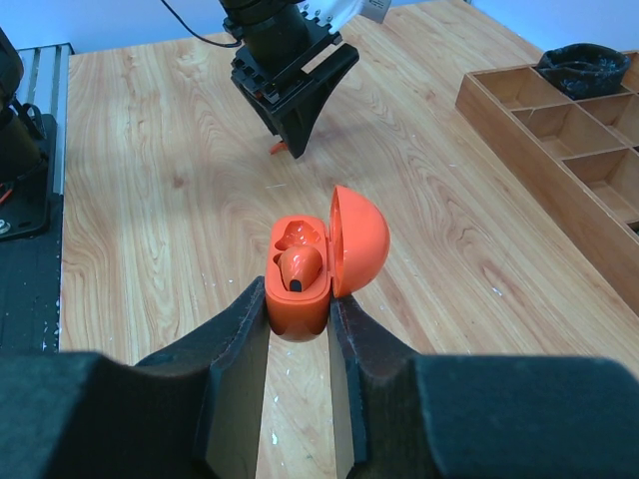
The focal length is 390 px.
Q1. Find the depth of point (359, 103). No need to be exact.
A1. ~517 mm

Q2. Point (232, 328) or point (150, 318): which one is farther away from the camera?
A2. point (150, 318)

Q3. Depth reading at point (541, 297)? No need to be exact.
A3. ~332 mm

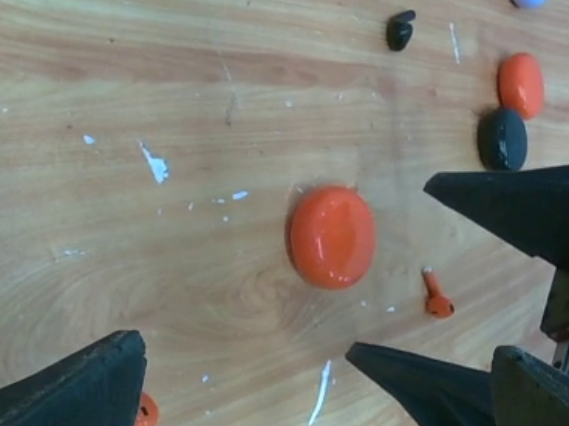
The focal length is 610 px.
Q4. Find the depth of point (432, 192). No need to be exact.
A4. ~285 mm

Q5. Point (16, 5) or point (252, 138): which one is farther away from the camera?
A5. point (252, 138)

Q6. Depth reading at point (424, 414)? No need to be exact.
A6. ~227 mm

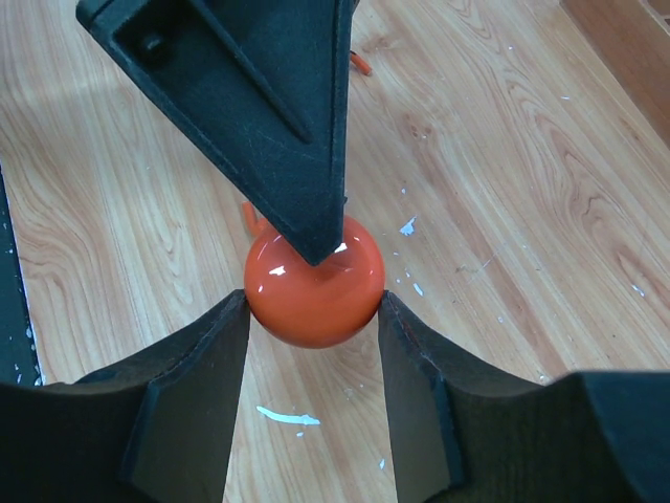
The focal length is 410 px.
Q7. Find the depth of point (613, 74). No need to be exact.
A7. ~350 mm

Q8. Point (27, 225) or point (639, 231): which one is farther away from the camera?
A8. point (639, 231)

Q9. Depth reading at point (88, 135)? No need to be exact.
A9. ~271 mm

